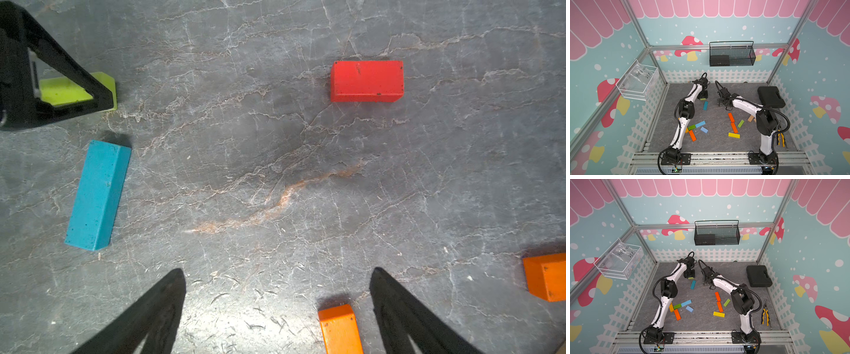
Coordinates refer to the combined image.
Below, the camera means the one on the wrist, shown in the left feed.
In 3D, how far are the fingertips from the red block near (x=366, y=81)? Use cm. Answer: 16.8
